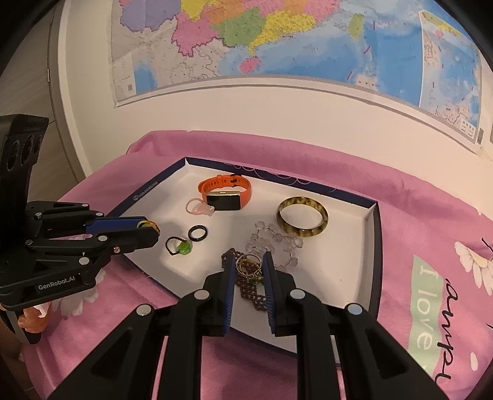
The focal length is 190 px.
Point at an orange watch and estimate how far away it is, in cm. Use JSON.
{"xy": [230, 200], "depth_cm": 22.4}
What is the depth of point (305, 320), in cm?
6.2
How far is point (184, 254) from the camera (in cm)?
18.6
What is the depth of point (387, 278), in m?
0.148
